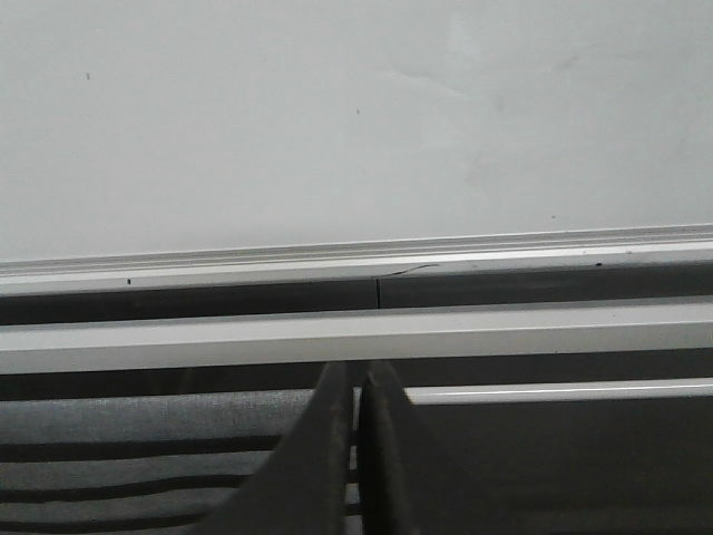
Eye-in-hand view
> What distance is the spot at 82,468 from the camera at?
12.8 inches.
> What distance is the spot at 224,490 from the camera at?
13.1 inches.
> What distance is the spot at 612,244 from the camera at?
9.5 inches.
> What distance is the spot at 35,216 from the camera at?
9.4 inches.
